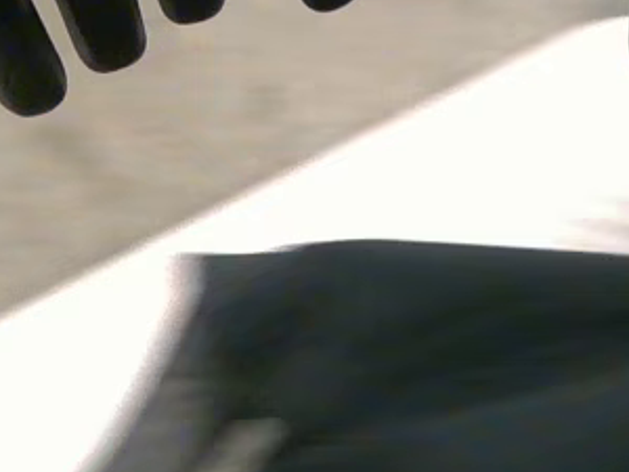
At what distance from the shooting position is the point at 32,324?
0.618 m

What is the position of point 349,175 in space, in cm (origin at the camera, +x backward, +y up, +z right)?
(-71.9, 5.3, 3.0)

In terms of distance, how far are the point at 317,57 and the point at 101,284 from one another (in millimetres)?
287

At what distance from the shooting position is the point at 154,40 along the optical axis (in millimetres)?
670

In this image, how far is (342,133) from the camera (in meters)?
0.787

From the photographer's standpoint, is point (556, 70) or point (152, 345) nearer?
point (152, 345)

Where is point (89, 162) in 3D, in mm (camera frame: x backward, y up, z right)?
(-661, 59, -181)

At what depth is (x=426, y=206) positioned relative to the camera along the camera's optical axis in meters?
0.646

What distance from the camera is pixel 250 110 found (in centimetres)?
73.0

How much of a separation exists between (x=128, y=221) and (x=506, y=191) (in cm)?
30.8

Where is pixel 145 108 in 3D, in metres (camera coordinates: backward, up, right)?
(-0.677, 0.106, -0.139)

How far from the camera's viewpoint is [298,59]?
0.747 m

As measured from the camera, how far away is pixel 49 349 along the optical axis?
1.895ft

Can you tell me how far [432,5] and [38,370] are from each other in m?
0.516

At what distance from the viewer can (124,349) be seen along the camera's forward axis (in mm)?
555

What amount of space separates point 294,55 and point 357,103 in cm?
8.3

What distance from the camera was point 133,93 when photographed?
2.198 ft

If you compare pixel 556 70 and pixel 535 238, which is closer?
pixel 535 238

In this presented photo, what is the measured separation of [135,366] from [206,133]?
24.9 cm

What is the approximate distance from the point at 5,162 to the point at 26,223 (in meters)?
0.050
